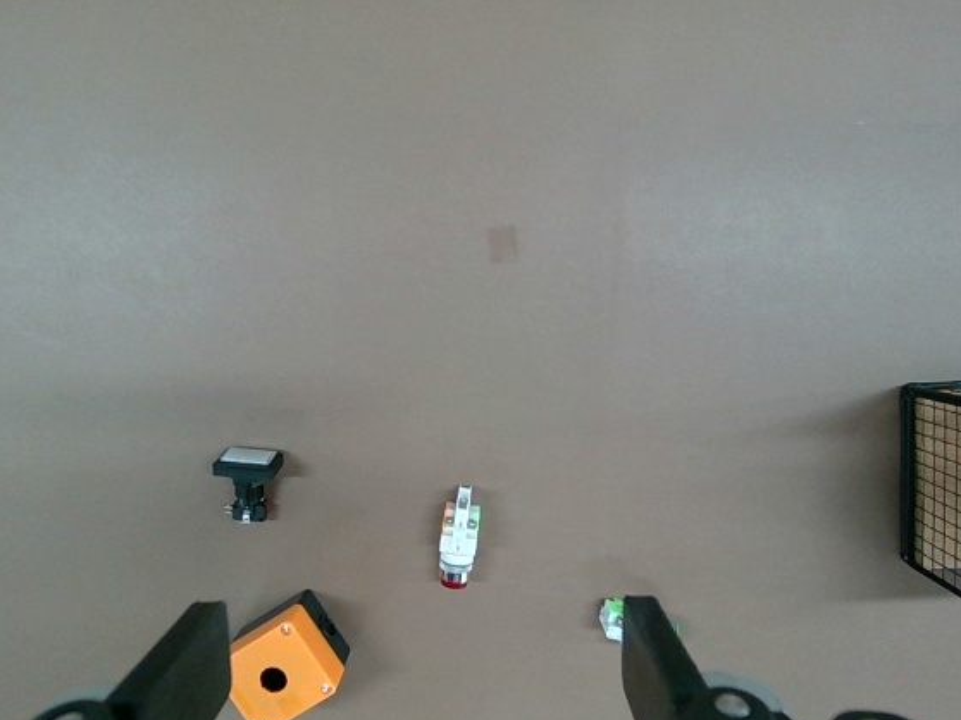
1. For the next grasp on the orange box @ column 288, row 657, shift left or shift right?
left
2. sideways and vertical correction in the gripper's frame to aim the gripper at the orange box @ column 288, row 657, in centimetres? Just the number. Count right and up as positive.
-14, -20
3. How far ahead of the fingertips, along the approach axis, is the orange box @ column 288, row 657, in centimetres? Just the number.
35
